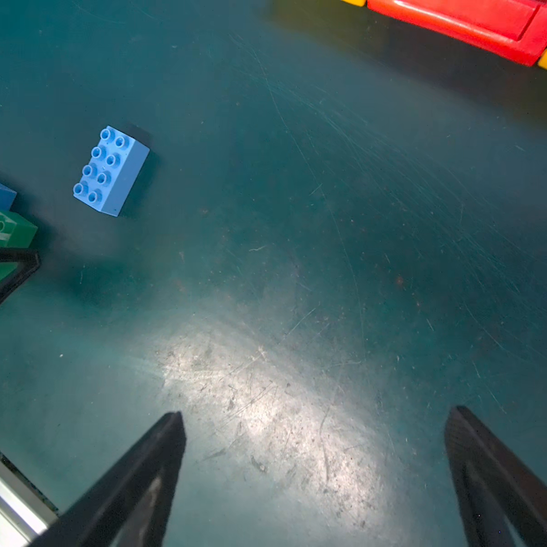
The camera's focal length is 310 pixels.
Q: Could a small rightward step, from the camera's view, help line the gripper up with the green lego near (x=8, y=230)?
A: no
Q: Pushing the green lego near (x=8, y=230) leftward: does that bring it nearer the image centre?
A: no
